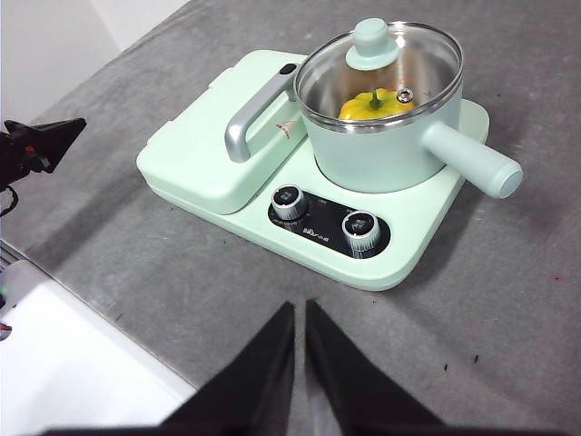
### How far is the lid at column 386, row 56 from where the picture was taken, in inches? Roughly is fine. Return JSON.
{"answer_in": 14}

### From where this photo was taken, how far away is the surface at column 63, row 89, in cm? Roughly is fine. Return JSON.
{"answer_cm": 133}

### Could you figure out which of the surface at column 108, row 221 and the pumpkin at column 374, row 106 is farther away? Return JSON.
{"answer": "surface at column 108, row 221"}

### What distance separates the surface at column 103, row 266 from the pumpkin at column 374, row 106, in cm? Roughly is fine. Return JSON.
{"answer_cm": 38}

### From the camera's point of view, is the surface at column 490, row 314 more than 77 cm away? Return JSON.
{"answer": false}

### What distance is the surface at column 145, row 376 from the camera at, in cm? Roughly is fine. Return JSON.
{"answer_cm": 41}

